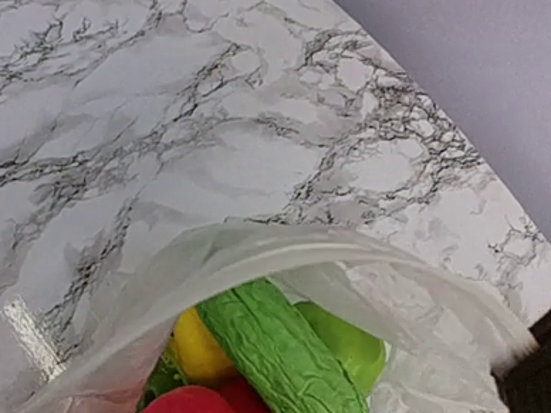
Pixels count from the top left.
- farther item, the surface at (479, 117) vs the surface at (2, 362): the surface at (479, 117)
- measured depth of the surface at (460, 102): 54.8 centimeters
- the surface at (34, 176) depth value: 33.2 centimeters
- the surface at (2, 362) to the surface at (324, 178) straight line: 30.0 centimeters
